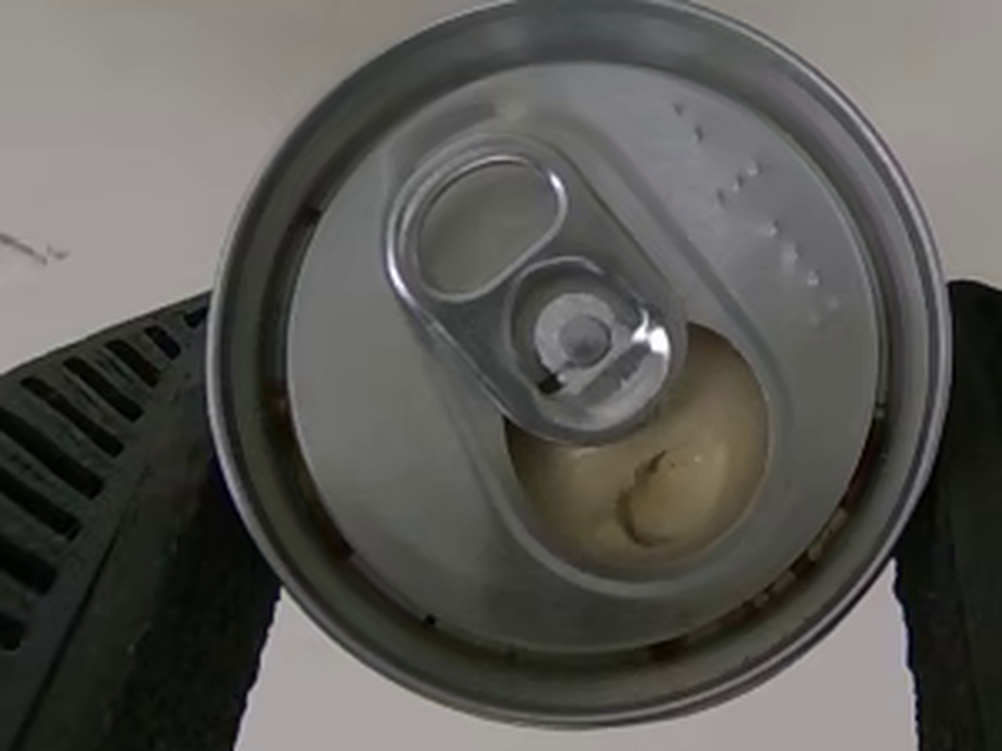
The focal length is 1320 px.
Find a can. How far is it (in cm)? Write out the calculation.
Location: (579, 338)
Endpoints: (212, 358), (946, 358)
Apparent span = 946 - 212 = 734 px
True span ≈ 5.4 cm
Depth = focal length · true span / apparent span = 1320 · 5.4 / 734 = 9.7 cm
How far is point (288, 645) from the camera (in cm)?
28.7
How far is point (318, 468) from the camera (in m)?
0.096
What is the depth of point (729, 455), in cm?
9.7
